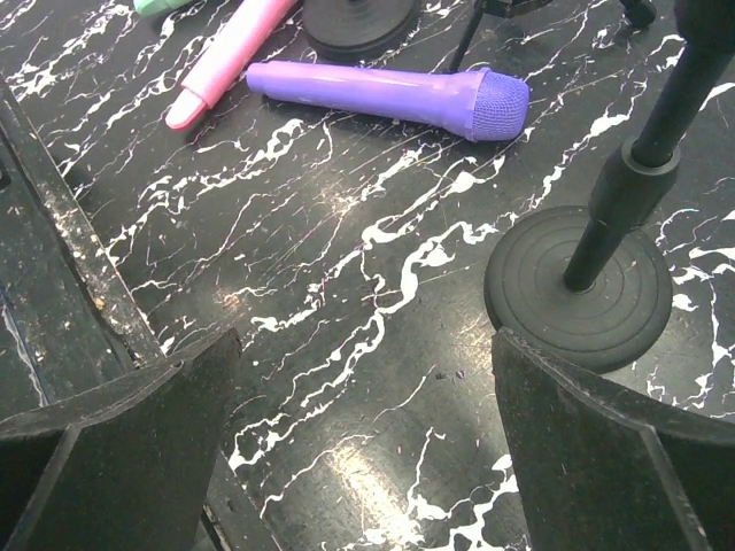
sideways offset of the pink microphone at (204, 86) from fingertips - left by 14.2 centimetres
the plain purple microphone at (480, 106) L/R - right
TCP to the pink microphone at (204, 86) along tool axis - 30.2 centimetres
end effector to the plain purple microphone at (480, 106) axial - 20.2 centimetres
